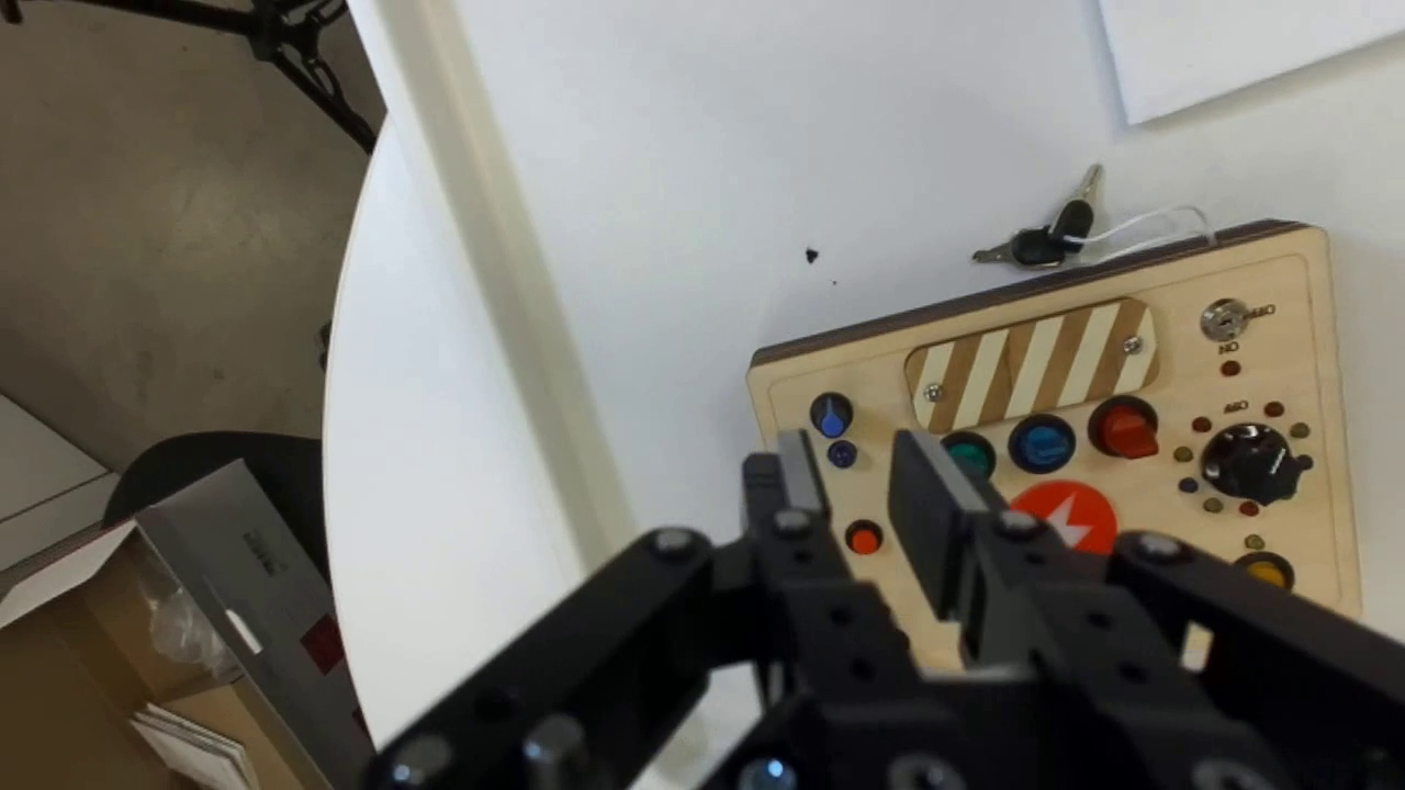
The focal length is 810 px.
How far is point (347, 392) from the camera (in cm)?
36.3
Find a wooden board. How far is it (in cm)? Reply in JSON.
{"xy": [1266, 270], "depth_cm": 26.6}
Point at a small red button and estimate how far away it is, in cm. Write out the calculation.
Position in the image: (1124, 431)
Opposite edges: (1120, 406), (1132, 458)
Apparent span = √((1132 − 1120)² + (458 − 406)²) = 53 px
Actual span ≈ 1.8 cm
Distance = focal length × actual span ÷ apparent span = 810 × 1.8 ÷ 53 = 27.5 cm
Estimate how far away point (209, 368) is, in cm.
119.7
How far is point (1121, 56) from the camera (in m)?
0.279
